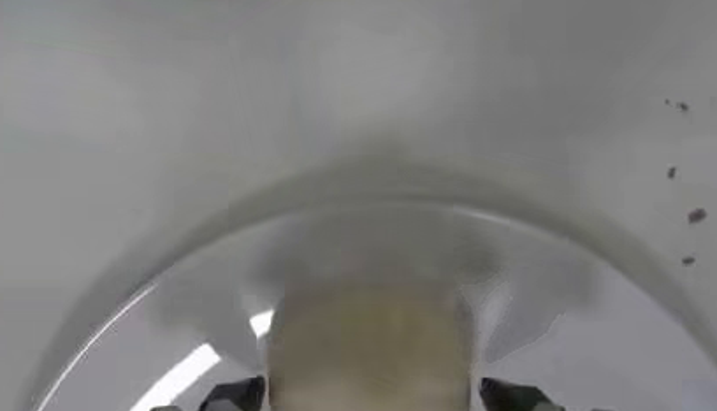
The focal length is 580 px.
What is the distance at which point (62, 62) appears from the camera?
0.254 meters

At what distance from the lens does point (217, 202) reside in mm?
250

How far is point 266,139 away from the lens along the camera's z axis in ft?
0.836

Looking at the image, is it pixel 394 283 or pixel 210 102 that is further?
pixel 210 102

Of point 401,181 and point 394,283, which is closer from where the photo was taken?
point 394,283

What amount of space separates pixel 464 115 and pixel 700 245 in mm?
121

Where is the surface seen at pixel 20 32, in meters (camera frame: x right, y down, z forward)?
(-0.149, -0.076, 0.255)

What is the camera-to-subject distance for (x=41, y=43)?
0.255 metres

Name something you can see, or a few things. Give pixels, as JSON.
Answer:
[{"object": "bun", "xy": [368, 367]}]

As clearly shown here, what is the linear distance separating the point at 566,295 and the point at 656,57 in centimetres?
12.1

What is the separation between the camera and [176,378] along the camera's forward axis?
0.737ft

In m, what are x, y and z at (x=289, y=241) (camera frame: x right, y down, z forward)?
(-0.027, 0.014, 0.226)

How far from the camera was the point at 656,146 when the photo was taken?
26.4cm

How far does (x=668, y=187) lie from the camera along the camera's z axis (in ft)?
0.860

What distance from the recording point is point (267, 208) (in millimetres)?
251

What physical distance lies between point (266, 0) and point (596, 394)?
0.730ft

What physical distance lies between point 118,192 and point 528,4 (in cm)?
20.1
